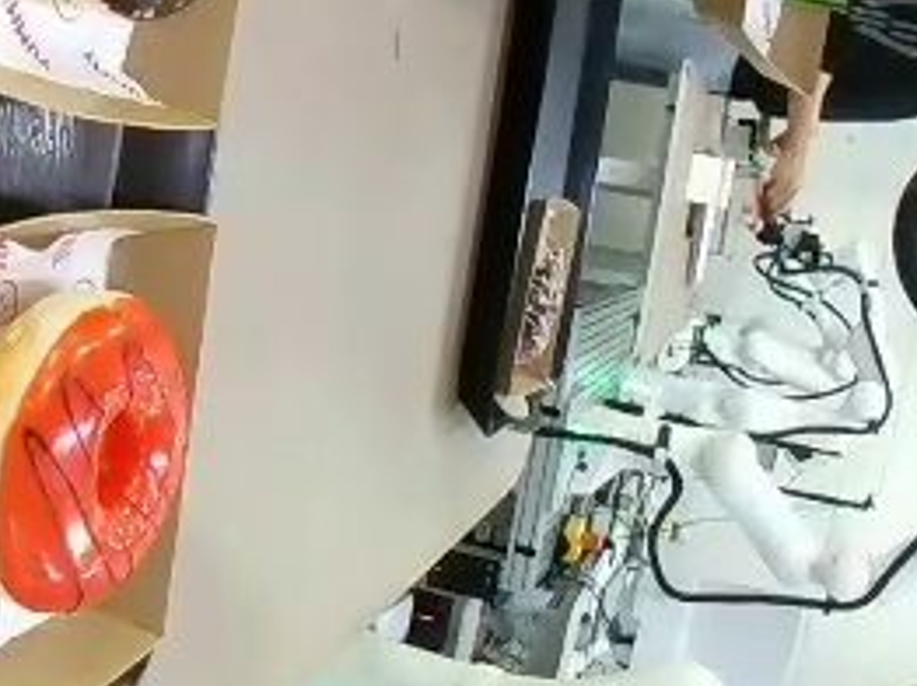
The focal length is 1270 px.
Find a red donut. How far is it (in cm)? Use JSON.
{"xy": [75, 400], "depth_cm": 32.6}
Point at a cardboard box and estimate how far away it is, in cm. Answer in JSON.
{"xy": [176, 57], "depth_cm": 36.9}
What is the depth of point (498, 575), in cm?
252.2
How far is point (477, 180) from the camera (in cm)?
81.9
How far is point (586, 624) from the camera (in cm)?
267.1
